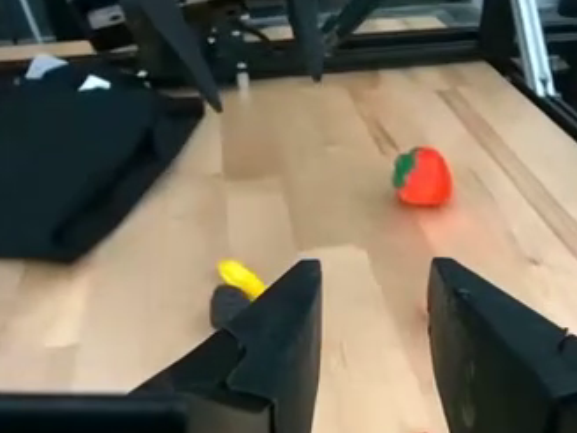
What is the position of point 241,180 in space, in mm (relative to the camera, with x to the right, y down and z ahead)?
(-38, -31, 482)

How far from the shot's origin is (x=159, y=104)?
1.787 feet

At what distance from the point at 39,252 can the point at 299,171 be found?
0.687ft

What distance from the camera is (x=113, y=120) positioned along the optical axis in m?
0.521

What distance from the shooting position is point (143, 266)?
1.315 ft

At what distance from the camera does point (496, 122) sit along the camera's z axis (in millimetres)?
547

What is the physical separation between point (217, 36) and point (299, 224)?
315 mm

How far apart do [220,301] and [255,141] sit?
222 mm

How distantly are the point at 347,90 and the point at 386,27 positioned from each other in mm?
187

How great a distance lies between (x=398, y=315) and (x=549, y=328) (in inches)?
11.18

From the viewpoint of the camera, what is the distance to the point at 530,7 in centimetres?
59.6

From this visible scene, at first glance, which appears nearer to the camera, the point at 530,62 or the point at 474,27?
the point at 530,62

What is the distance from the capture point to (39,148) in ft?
1.625

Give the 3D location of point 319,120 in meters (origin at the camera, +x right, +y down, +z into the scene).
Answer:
(0.032, -0.096, 0.563)

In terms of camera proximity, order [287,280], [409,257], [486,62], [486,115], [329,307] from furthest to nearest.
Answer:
1. [486,62]
2. [486,115]
3. [409,257]
4. [329,307]
5. [287,280]

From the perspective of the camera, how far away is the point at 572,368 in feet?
0.210

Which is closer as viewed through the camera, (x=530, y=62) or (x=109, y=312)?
(x=109, y=312)

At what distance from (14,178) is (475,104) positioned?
0.438 metres

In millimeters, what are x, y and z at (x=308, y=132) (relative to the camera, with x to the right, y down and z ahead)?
(20, -80, 543)

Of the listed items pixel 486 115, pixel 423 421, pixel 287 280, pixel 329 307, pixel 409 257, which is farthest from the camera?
pixel 486 115

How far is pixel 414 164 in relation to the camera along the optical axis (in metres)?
0.422

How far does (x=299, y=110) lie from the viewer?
0.582 meters

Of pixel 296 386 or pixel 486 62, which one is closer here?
pixel 296 386
